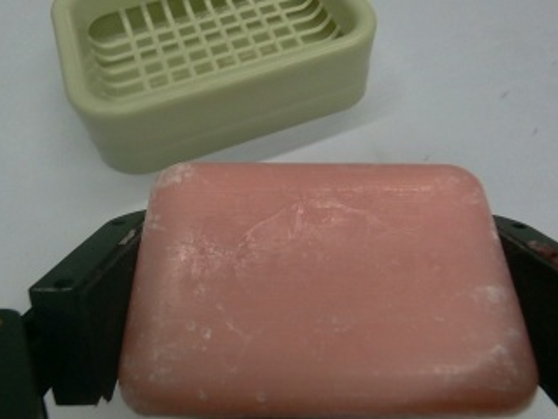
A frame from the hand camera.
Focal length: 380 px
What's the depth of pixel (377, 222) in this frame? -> 0.076 metres
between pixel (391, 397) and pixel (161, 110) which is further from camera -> pixel (161, 110)
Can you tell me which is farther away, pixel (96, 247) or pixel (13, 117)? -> pixel (13, 117)
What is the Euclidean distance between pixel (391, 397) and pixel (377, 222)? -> 0.031 metres
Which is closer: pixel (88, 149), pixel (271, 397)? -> pixel (271, 397)
